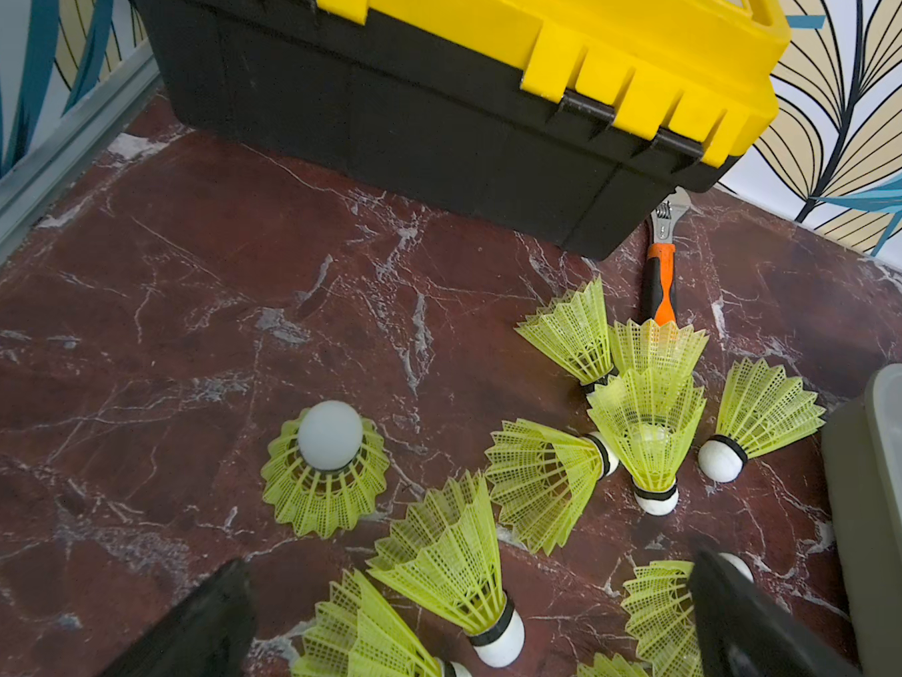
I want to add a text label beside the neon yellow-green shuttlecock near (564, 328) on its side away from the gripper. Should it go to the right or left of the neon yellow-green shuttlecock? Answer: Right
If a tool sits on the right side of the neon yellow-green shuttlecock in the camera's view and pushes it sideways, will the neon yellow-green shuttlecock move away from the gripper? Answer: No
